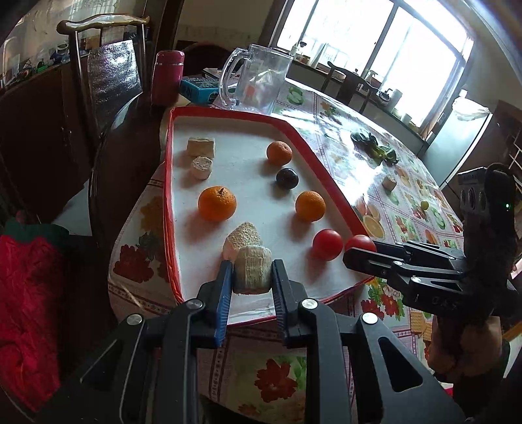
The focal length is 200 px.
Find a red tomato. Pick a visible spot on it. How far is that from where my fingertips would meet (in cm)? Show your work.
Where the fingertips would meet: pixel (250, 266), depth ≈ 13.1 cm
Red tomato: pixel (327, 245), depth ≈ 18.2 cm
Ahead = object depth − fingertip depth = 18.2 − 13.1 = 5.1 cm
Right of the fingertips ≈ 7.4 cm
Down from the fingertips ≈ -0.5 cm
Total distance = √(ahead² + right² + down²) = √(5.1² + 7.4² + (-0.5)²) = 9.0 cm
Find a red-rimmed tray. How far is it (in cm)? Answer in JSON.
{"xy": [243, 136], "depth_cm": 30.5}
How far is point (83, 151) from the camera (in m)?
0.459
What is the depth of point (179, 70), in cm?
33.9
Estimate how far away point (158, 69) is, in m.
0.315
